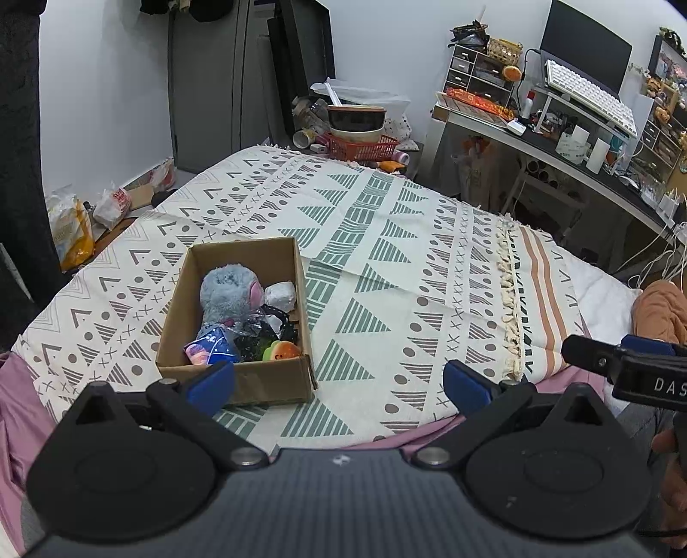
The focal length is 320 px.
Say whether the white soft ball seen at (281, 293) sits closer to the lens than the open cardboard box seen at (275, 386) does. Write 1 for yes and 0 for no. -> 0
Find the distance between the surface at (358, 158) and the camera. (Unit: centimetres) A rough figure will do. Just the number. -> 85
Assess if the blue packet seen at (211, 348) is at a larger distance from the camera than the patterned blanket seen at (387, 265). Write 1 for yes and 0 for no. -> 0
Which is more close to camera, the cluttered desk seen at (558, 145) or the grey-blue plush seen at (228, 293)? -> grey-blue plush
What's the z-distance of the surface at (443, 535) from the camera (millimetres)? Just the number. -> 38
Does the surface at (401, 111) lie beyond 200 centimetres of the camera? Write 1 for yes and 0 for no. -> 0
